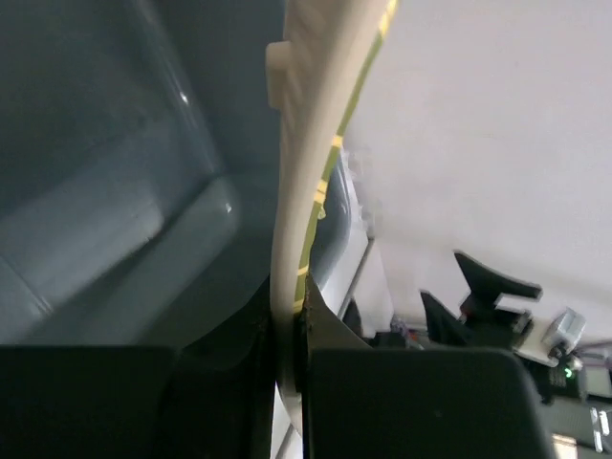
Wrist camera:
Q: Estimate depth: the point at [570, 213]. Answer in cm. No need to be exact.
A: 69 centimetres
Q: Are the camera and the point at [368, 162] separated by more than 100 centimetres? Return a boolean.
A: false
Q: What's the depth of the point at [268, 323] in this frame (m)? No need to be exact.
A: 0.09 metres
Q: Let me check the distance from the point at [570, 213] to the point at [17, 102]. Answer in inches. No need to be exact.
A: 32 inches
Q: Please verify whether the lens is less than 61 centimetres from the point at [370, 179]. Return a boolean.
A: false
